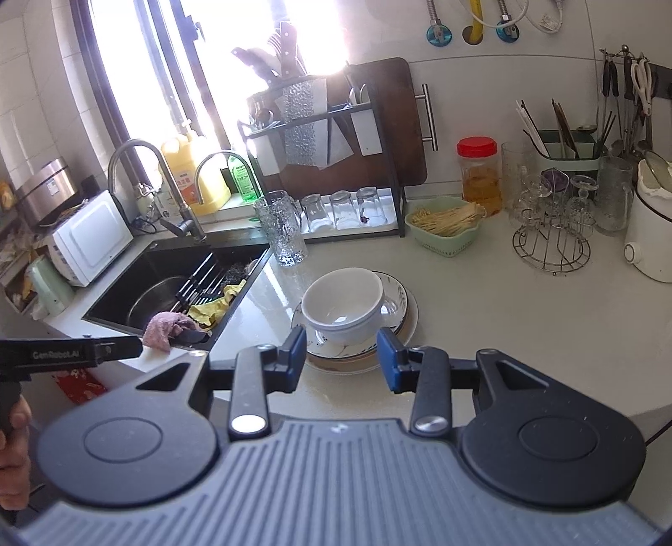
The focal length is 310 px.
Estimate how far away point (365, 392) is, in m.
0.397
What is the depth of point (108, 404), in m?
0.050
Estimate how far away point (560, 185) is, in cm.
45.8
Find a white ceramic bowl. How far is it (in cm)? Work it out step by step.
Pixel: (341, 304)
Edges: (302, 312), (382, 301)
Size in pixels = sqrt((382 - 302)^2 + (312 - 301)^2) = 81 px
Real size: about 11.5 cm
Distance = focal length * real size / size in pixels = 310 * 11.5 / 81 = 44.0 cm
